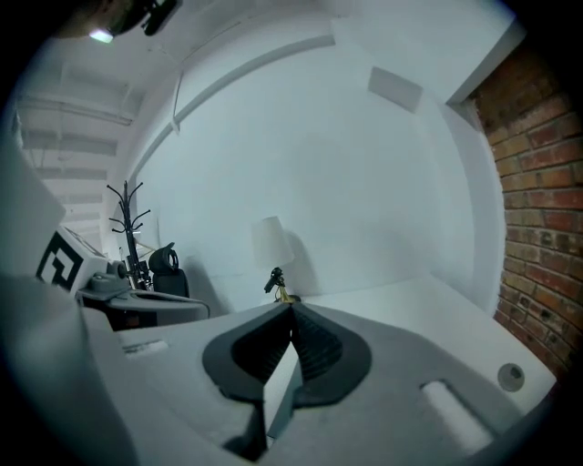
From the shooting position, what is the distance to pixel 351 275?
1.837 feet

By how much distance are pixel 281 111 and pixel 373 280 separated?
925 mm

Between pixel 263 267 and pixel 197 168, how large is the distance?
31.34 inches

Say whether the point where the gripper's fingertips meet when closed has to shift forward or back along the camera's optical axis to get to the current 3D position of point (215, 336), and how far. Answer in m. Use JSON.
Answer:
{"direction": "back", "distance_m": 0.058}

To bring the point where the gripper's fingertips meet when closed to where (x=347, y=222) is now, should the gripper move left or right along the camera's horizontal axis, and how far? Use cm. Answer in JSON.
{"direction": "right", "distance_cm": 23.5}

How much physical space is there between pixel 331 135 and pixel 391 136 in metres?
0.268

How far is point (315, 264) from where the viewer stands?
1.966ft

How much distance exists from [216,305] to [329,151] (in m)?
1.129

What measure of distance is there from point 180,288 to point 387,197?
105.1cm

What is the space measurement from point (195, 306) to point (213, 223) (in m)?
0.730

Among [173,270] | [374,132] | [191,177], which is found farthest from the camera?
[191,177]

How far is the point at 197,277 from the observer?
840mm

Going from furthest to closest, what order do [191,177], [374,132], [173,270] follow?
[191,177] > [173,270] > [374,132]

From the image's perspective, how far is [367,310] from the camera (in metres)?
0.406

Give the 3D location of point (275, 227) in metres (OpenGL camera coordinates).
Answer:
(-0.061, 0.019, -0.497)

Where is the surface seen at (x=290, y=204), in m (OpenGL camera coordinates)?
(-0.010, 0.125, -0.603)

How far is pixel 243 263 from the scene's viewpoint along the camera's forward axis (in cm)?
70.5

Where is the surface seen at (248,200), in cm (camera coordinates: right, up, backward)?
(-22.0, 15.8, -66.0)

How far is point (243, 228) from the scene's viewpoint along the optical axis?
0.682 metres

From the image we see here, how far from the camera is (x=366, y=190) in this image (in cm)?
51.0

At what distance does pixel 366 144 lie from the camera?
484mm

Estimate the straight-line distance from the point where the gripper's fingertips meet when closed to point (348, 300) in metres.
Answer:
0.507

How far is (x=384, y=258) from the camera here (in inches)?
20.21

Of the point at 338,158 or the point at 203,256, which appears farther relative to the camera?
the point at 203,256

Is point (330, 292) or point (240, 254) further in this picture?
point (240, 254)

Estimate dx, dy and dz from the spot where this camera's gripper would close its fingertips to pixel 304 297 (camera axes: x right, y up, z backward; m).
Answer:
(0.066, -0.256, -0.510)

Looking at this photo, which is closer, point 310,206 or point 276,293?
point 310,206
